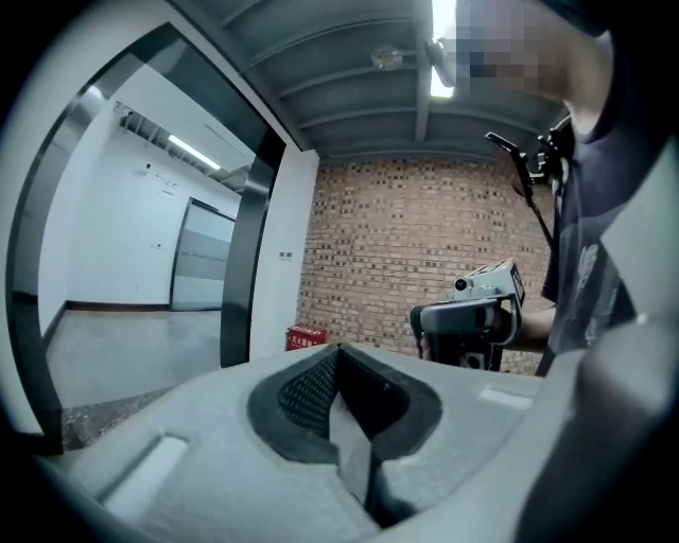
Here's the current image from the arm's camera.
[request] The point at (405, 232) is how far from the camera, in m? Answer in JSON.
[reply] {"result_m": 1.528}
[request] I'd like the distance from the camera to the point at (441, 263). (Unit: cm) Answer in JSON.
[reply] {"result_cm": 138.3}
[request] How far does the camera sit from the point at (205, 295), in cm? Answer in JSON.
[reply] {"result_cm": 336.2}
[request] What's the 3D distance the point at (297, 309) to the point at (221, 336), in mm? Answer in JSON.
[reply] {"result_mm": 902}
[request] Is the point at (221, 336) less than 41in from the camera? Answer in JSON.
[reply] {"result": false}
